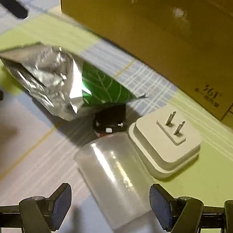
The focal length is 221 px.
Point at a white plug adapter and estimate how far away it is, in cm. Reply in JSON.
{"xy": [165, 146], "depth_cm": 19.7}
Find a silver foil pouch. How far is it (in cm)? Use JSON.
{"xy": [52, 79], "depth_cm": 22.0}
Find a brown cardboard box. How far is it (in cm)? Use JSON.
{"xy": [169, 30], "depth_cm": 22.8}
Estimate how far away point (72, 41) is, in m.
0.317
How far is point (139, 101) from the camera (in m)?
0.262
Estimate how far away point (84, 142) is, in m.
0.223
